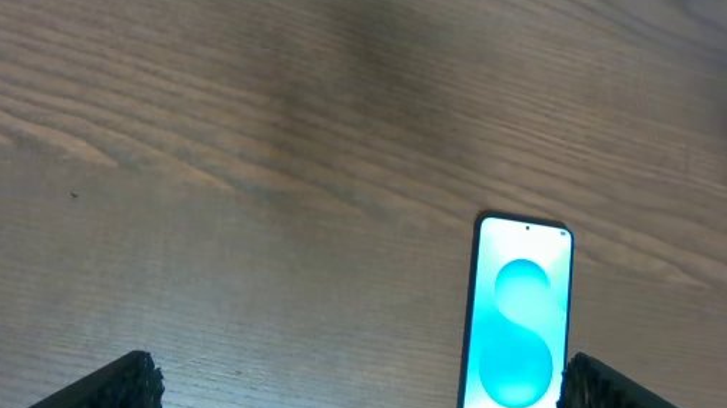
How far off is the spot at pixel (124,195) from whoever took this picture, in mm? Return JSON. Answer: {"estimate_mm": 288}
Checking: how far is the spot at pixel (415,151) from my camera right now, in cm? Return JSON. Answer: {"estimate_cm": 33.3}
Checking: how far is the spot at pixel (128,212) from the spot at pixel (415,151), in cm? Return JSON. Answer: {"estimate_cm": 19.3}
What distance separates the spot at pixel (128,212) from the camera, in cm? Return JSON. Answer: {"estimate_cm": 28.7}
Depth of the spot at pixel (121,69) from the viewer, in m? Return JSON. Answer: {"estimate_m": 0.299}
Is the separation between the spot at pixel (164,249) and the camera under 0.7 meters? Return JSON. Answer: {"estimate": true}
